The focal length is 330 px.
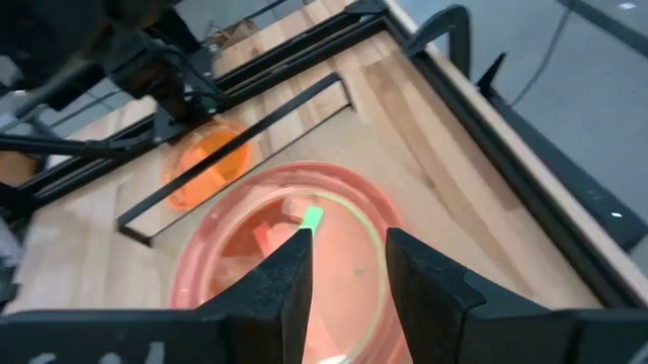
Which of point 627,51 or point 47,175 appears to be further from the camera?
point 627,51

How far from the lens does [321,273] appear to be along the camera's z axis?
0.201 metres

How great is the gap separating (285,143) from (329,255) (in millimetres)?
298

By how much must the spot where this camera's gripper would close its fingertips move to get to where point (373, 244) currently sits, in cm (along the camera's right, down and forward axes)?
(2.0, 1.7, 8.6)

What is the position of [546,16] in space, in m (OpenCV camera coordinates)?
(1.018, -0.758, 1.478)

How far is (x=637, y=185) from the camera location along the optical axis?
102.9cm

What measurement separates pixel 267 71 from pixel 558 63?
134.5cm

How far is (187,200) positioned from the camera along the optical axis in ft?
1.597

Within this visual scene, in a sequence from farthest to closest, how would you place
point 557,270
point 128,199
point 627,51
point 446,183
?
point 627,51 → point 128,199 → point 446,183 → point 557,270

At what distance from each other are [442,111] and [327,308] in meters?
0.310

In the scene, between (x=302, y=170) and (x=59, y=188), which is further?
(x=59, y=188)

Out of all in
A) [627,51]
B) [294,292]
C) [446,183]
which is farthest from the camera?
[627,51]

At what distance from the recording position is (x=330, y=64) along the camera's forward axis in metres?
0.530

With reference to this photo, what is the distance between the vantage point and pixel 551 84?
1299 millimetres

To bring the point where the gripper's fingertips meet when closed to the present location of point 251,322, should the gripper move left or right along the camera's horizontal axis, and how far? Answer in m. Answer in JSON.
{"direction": "left", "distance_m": 0.020}

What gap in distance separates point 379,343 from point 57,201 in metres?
0.688

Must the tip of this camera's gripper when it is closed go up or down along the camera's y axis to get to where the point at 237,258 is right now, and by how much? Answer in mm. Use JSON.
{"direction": "down", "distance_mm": 33}

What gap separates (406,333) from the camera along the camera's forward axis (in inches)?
3.50

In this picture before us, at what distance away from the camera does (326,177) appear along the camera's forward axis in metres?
0.222

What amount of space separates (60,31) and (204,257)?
6.34 inches

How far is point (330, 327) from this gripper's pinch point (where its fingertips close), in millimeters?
97

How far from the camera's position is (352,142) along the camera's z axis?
1.428ft

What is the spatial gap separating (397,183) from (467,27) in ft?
0.807

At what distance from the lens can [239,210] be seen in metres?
0.235

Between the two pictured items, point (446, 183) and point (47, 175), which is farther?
point (47, 175)

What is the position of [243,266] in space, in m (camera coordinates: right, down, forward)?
(-0.053, 0.056, 0.221)

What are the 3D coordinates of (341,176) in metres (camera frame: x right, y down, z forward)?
(0.013, -0.005, 0.217)
